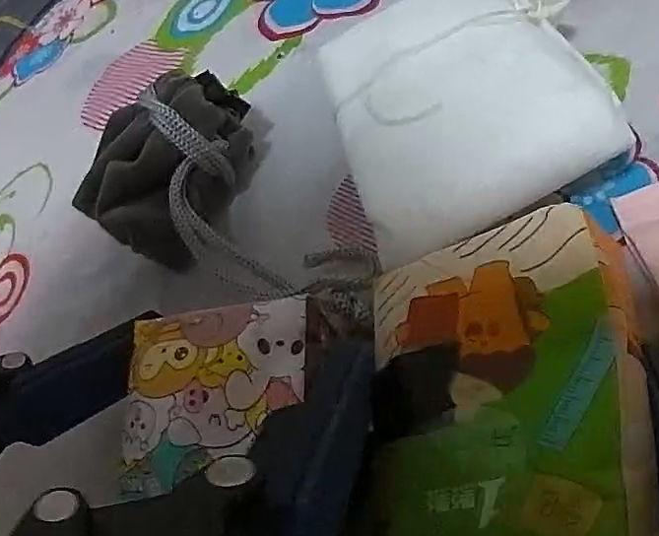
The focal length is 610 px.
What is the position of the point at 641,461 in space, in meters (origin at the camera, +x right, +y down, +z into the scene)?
(0.047, 0.032, 0.083)

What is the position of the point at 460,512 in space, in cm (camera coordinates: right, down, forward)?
(2.0, 4.1, 9.5)

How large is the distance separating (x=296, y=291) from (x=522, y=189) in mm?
68

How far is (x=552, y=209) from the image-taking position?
11.3 centimetres

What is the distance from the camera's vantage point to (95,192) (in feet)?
0.599

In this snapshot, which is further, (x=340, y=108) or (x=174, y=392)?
(x=340, y=108)

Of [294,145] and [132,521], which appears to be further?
[294,145]

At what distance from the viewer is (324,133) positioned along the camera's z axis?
0.653 feet

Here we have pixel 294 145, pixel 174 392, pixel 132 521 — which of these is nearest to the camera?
pixel 132 521

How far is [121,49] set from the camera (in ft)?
0.934

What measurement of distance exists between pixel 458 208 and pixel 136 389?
0.090 meters

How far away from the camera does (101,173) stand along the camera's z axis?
18.2 centimetres

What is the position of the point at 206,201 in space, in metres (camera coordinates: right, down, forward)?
(-0.039, -0.020, 0.188)

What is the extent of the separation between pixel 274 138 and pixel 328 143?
0.073 ft

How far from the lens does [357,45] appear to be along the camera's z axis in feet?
0.602

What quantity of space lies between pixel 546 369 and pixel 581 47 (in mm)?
133

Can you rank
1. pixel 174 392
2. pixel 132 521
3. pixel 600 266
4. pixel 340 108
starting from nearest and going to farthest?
pixel 132 521 → pixel 600 266 → pixel 174 392 → pixel 340 108

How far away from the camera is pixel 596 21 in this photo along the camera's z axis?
18.6 cm

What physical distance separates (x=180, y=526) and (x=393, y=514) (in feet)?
0.141

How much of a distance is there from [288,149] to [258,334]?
8.5 cm

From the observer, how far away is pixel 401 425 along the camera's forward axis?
11.0 cm

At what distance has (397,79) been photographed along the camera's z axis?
6.47 inches

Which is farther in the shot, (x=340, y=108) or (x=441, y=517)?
(x=340, y=108)
